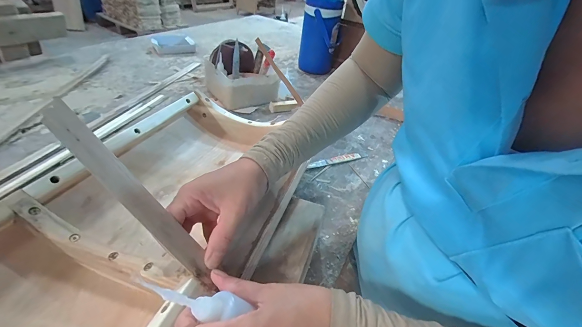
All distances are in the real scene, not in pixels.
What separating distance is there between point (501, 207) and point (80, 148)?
300mm

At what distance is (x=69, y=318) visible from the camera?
288mm

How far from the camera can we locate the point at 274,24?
1.481 metres

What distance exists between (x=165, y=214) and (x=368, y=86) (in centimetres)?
28.1

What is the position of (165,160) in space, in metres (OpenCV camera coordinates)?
(-0.220, -0.005, 0.482)

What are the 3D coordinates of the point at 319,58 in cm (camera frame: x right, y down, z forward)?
(9.5, -35.0, 92.0)

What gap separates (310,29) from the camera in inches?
35.10

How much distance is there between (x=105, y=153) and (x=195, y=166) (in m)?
0.272

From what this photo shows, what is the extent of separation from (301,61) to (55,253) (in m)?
0.849

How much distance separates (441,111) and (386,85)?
16.6 cm

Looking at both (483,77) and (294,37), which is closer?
(483,77)

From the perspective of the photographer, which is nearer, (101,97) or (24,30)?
(101,97)

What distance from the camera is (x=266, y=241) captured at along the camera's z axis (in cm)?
31.0

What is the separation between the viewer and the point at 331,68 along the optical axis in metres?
1.009

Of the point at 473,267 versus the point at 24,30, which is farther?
the point at 24,30

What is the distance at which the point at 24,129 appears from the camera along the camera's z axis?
1.754 feet

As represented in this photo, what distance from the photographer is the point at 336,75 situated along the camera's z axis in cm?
36.9

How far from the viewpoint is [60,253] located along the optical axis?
1.071ft

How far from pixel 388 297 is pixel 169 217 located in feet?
0.806

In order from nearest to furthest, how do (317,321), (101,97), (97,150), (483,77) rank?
(483,77)
(317,321)
(97,150)
(101,97)

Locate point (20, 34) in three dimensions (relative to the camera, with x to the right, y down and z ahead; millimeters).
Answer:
(-741, -354, 756)

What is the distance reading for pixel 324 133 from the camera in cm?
33.9

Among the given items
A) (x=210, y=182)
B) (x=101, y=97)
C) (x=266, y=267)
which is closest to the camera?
(x=210, y=182)
